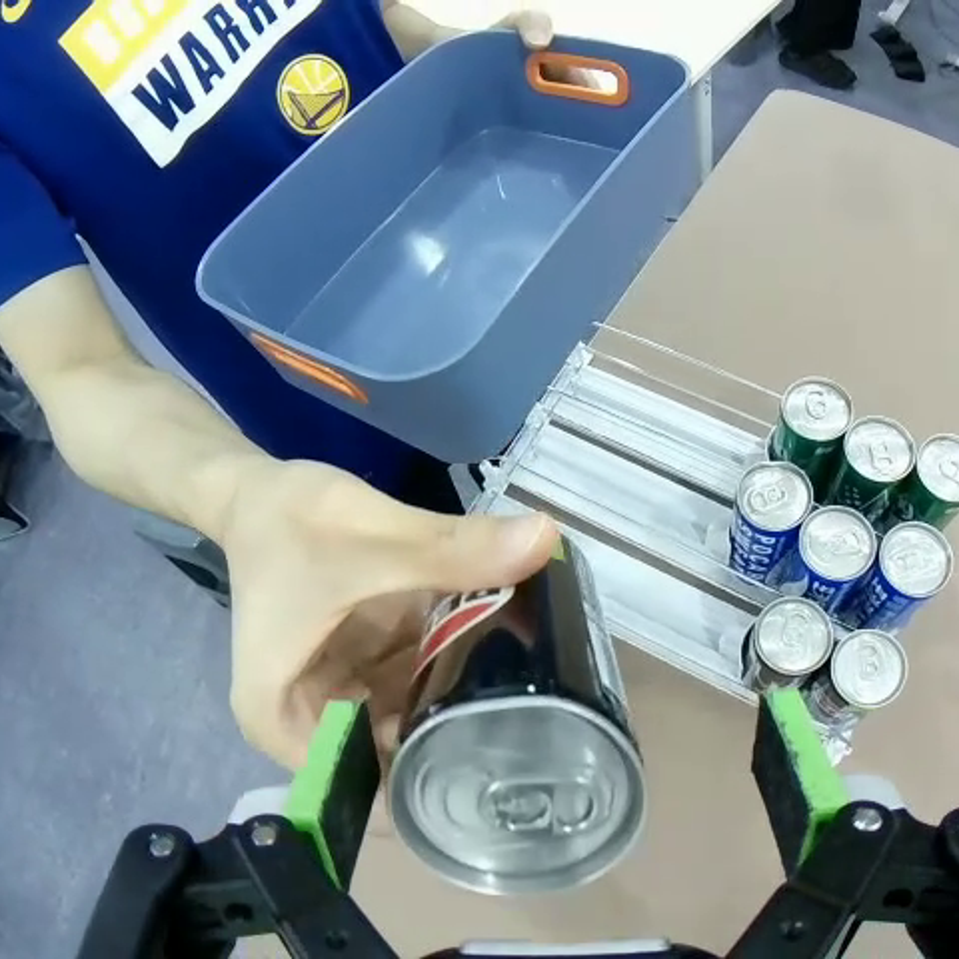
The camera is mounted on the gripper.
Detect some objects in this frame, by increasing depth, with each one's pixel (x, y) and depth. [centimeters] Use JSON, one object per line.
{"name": "blue soda can", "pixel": [914, 562], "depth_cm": 42.8}
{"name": "blue soda can", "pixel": [836, 544], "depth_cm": 44.5}
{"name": "green soda can", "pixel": [878, 450], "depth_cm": 46.6}
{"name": "blue soda can", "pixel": [772, 500], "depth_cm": 46.7}
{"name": "green soda can", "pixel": [810, 430], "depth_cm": 48.3}
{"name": "silver can rack", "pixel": [640, 450], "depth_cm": 64.4}
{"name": "black shoe", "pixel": [904, 58], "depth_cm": 206.2}
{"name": "black shoe", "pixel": [828, 70], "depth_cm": 210.0}

